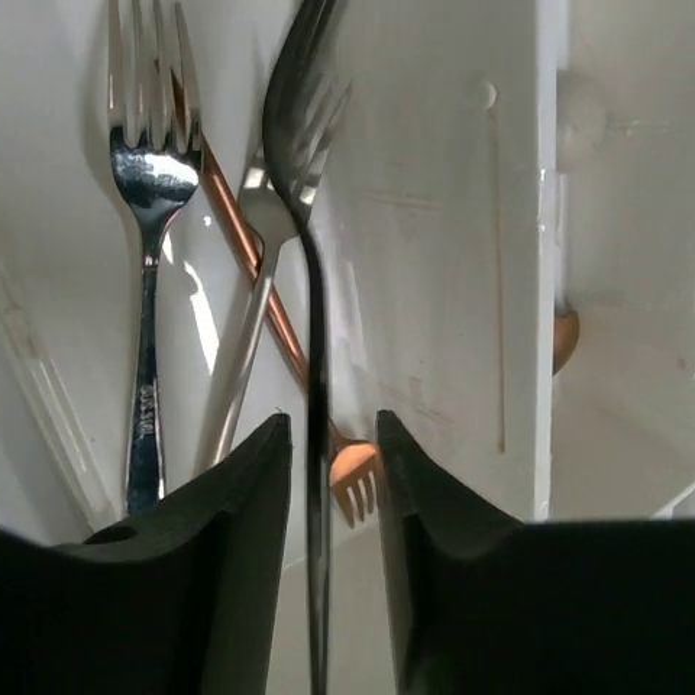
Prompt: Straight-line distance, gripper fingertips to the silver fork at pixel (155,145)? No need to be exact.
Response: Approx. 0.10 metres.

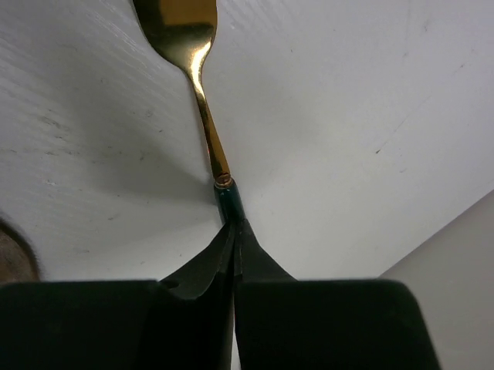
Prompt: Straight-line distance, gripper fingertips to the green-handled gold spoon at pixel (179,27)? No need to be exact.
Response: Approx. 0.09 metres.

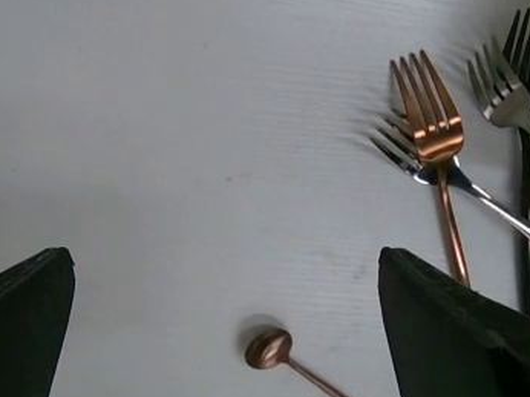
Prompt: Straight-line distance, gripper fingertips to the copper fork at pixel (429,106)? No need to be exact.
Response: Approx. 0.21 metres.

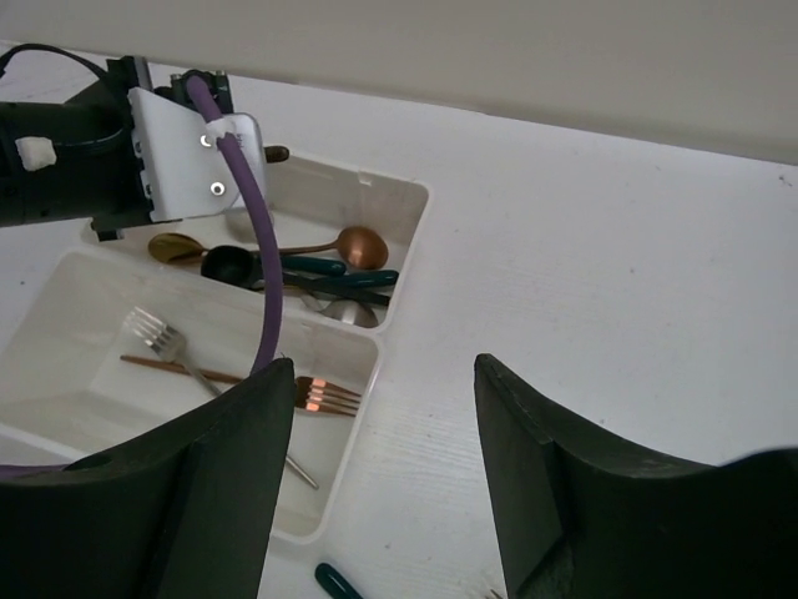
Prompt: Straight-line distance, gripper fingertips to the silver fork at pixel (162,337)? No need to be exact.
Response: Approx. 0.35 metres.

